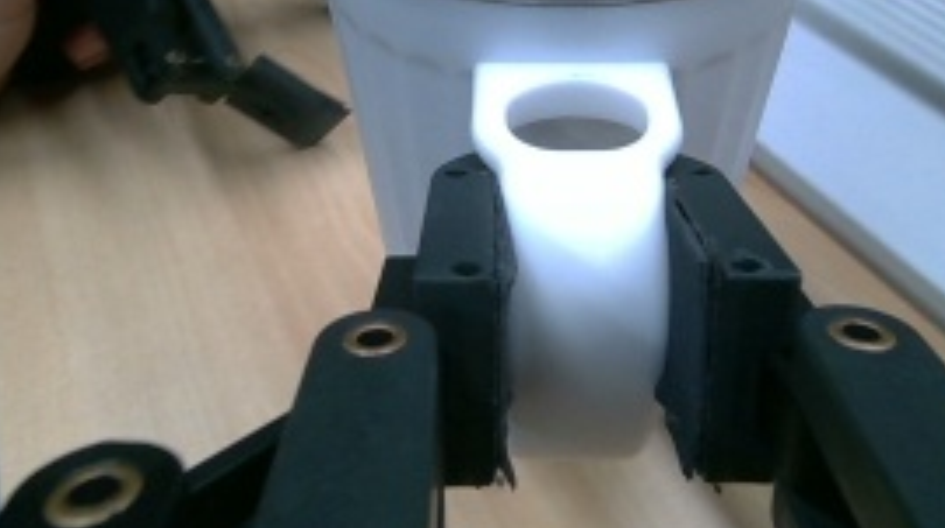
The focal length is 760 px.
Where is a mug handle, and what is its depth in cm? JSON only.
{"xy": [575, 124], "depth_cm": 10.7}
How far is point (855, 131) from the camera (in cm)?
27.6
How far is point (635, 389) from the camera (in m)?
0.085
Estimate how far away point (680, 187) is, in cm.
8.5
